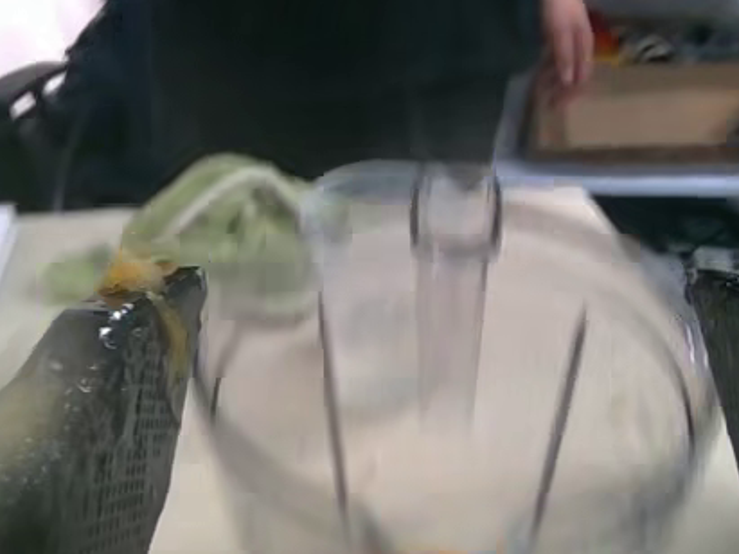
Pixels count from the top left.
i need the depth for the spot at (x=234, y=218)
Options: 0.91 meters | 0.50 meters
0.50 meters
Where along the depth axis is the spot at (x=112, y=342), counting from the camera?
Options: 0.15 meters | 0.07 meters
0.07 meters
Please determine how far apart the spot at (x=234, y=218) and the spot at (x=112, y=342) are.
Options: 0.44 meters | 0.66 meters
0.44 meters
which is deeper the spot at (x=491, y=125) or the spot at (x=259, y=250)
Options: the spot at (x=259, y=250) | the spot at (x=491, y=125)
the spot at (x=491, y=125)
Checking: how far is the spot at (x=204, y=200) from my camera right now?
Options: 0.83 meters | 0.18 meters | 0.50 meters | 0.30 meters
0.50 meters
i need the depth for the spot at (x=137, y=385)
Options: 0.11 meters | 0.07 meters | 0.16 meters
0.07 meters
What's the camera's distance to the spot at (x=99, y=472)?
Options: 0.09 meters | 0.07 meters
0.07 meters
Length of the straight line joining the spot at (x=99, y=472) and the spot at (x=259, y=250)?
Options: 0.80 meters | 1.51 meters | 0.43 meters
0.43 meters
